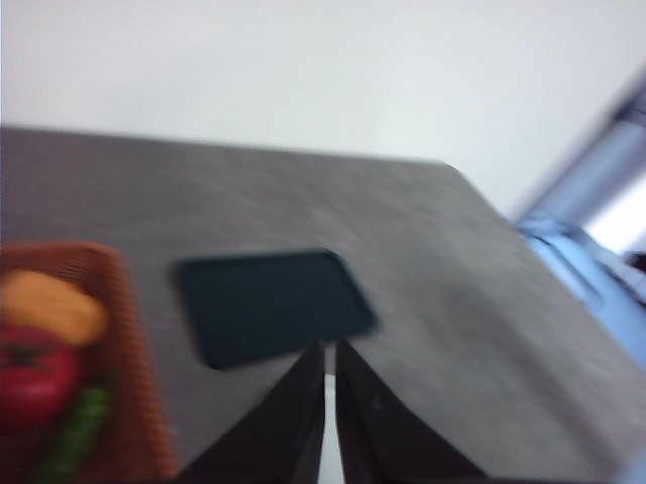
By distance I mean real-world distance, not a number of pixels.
How far is it from the point at 517,270 over to the point at 610,49?
26.6 inches
Measure the point at 426,115 to the point at 526,112, straight line.
13.8 inches
How far back from the lens is the point at 610,49?
47.3 inches
What's the depth to the point at 128,388?
15.8 inches
How long would a straight line from the point at 497,225 to the point at 128,388 be?
37.9 inches
How much distance separates the camera from the point at 93,378?
16.8 inches
which is deeper the point at 517,270 or the point at 526,112
the point at 526,112
What's the depth of the point at 426,115 in this frame?
41.5 inches
